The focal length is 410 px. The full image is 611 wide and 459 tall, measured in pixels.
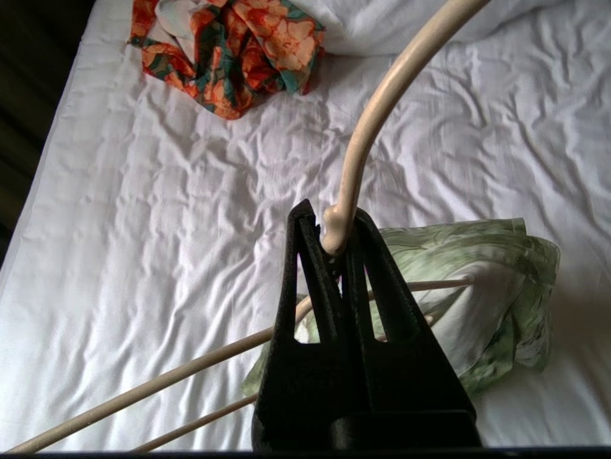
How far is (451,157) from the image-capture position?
65.2 centimetres

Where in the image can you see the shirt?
[483,299]

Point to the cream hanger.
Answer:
(375, 114)

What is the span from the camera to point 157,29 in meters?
0.84

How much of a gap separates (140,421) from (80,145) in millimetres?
529

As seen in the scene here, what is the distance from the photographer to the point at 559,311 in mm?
533

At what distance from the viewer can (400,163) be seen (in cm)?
66.7

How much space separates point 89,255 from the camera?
2.263 ft

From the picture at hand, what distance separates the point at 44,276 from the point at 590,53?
98.8cm

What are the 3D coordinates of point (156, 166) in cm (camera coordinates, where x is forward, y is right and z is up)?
(74.3, -27.0, 11.3)

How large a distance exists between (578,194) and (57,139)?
92.5 centimetres

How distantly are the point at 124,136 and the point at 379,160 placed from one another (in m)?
0.48

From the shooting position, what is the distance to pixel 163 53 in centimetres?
81.0

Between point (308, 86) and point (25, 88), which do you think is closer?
point (308, 86)

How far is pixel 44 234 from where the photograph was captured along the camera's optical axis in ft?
2.36

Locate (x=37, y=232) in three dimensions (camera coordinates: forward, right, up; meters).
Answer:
(0.726, -0.481, -0.005)

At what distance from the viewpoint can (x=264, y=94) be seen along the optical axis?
0.77 meters

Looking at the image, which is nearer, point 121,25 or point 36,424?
point 36,424

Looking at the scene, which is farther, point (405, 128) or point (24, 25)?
point (24, 25)
